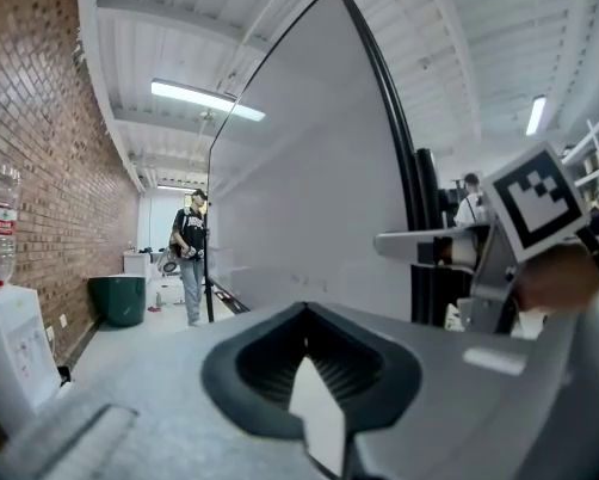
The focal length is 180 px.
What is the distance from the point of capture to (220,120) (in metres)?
1.982

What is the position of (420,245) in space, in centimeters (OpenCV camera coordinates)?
(9.7, 0.7, 13.1)

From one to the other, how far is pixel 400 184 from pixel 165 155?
3.886 m

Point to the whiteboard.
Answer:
(301, 174)

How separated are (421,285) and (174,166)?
3.883m

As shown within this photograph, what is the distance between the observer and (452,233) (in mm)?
110

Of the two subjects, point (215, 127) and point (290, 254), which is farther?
point (215, 127)

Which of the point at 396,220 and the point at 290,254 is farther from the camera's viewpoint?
the point at 290,254

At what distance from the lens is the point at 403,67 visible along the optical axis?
115.2 cm

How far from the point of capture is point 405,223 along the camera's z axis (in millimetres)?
170

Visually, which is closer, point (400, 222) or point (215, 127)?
point (400, 222)

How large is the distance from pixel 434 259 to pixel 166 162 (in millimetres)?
3908

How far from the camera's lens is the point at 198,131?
196.7cm

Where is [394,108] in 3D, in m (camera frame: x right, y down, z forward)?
(0.115, -0.153, 0.165)

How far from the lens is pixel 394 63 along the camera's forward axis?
3.717 feet

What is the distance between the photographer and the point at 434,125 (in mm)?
2067

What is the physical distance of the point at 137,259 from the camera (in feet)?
8.068

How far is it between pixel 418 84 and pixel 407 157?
2337mm
